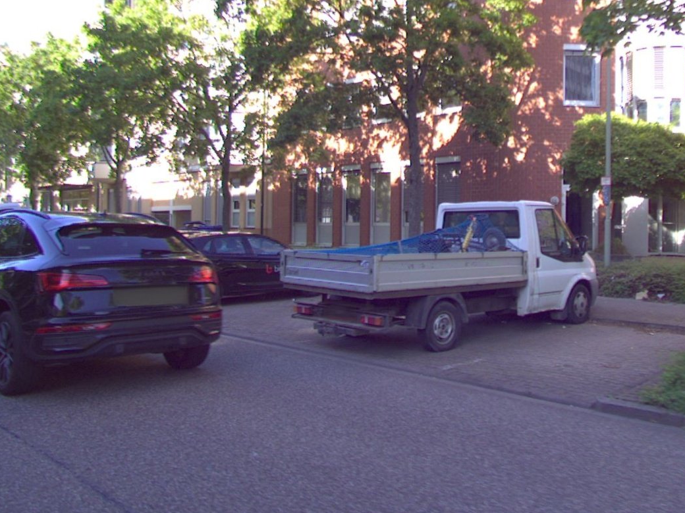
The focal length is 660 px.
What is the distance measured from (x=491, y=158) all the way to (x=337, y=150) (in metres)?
8.16

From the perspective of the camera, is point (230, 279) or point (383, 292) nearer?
point (230, 279)

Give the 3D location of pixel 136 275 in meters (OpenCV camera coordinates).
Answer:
(-1.60, 0.14, 5.53)

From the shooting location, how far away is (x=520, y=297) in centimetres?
941

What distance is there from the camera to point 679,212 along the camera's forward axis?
84.7 ft

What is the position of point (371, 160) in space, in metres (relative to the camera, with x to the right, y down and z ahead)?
(1.20, -3.73, 26.03)

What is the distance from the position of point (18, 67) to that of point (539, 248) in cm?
3885

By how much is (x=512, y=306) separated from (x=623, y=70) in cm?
1423

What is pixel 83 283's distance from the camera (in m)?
5.41

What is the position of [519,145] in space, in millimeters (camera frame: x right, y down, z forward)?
(5798, -3523, 20806)

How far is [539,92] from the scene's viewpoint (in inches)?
812

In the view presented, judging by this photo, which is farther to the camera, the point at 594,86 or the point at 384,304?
the point at 594,86

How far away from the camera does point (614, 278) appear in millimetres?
12825

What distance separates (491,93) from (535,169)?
6376mm

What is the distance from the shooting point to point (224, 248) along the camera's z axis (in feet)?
20.1

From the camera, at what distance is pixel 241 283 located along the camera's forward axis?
605cm

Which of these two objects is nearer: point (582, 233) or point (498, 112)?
point (582, 233)

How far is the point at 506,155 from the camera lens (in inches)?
828

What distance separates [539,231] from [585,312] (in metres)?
1.74

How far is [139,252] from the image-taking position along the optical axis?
5.52 meters

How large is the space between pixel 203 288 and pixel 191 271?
0.25m

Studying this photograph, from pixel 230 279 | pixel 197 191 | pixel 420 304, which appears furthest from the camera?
pixel 197 191

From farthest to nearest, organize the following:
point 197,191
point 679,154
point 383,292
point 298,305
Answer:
point 197,191 → point 679,154 → point 298,305 → point 383,292
